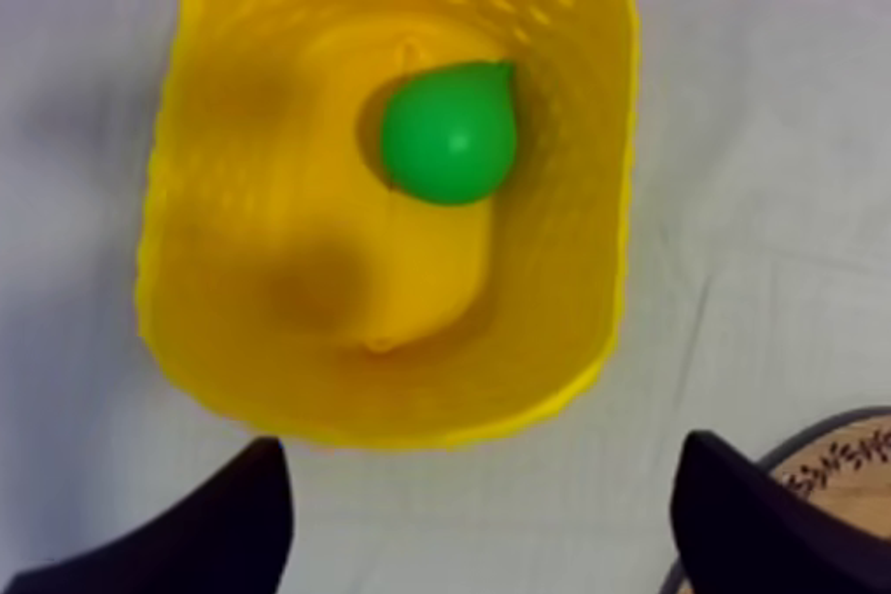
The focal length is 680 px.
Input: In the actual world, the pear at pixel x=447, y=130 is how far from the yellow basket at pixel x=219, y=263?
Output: 11.8 cm
